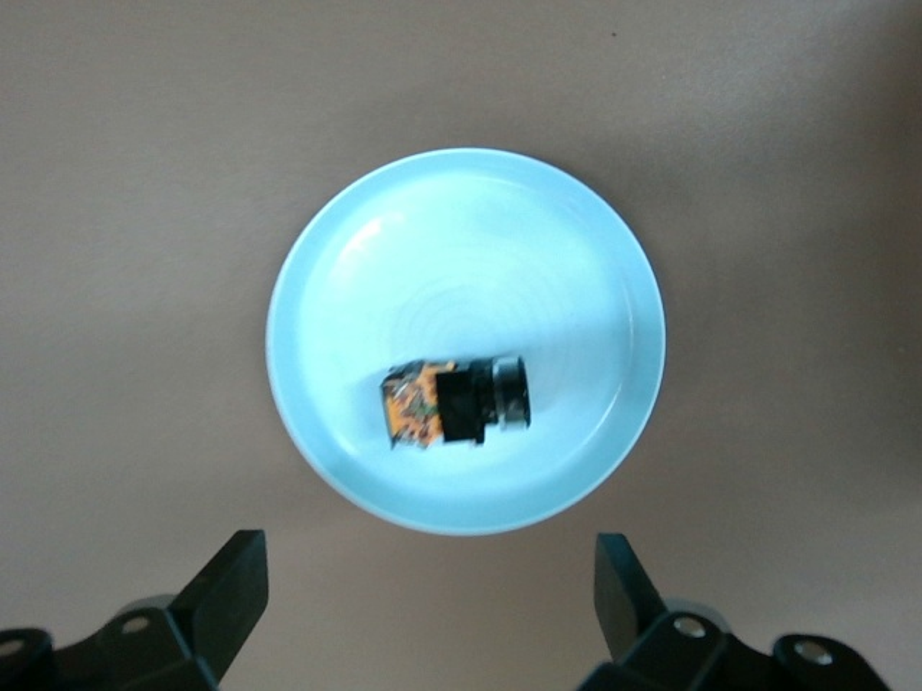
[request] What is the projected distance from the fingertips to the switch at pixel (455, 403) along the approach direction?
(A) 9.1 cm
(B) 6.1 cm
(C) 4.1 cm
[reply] A
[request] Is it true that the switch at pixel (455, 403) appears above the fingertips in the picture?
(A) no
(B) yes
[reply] B
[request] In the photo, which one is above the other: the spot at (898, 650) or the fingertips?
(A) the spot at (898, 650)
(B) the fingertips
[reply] B
